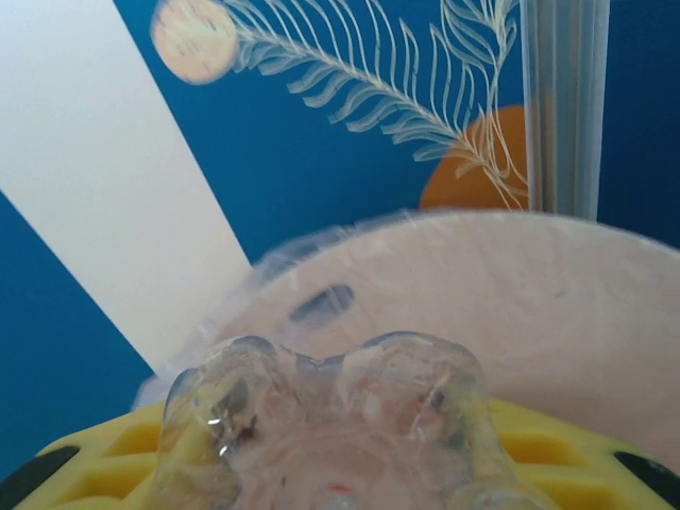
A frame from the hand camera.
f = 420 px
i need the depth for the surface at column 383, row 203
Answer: Its depth is about 34.4cm.
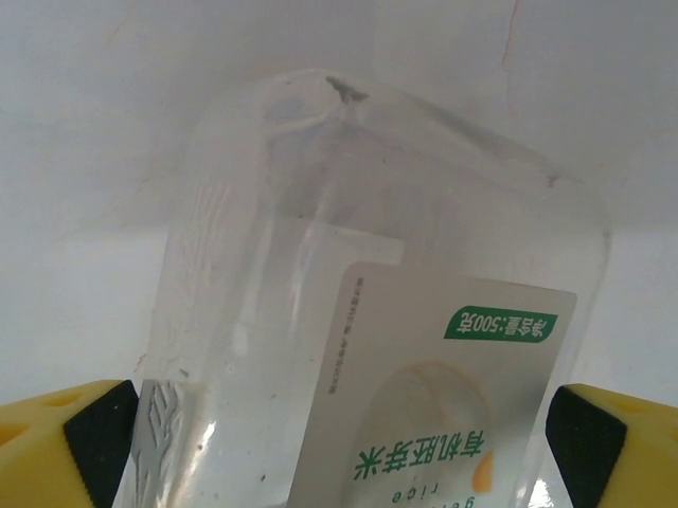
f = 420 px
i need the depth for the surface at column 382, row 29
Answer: Its depth is about 12.8cm.
